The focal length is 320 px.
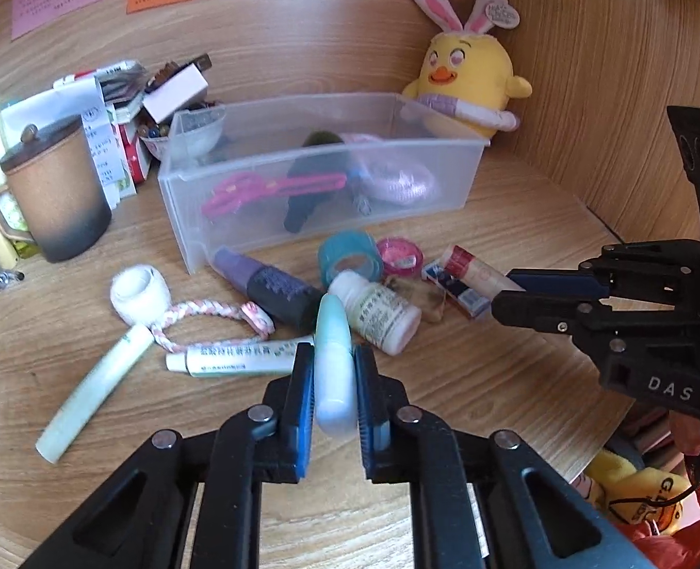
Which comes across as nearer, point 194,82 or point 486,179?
point 194,82

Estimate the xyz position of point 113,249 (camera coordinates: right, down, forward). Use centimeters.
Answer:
(-20.4, -2.9, 21.8)

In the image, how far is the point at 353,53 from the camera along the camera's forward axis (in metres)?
0.371

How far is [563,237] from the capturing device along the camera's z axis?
0.274 meters

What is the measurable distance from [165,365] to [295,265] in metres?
0.110

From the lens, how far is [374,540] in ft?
0.341

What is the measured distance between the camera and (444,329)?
0.189 m

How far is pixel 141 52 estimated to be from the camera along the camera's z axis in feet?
0.811

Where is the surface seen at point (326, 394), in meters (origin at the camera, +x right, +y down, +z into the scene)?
(-0.007, 0.035, 0.095)

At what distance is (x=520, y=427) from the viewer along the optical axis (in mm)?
142

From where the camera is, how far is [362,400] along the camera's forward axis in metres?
0.089

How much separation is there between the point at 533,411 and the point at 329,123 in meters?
0.333

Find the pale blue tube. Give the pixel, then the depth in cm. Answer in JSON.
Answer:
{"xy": [332, 358], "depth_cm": 10.8}

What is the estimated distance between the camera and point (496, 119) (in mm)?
323

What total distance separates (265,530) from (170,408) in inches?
3.12

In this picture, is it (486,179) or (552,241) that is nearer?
(552,241)

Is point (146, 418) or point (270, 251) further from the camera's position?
point (270, 251)

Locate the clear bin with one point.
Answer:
(316, 183)

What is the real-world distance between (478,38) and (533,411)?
1.429 ft
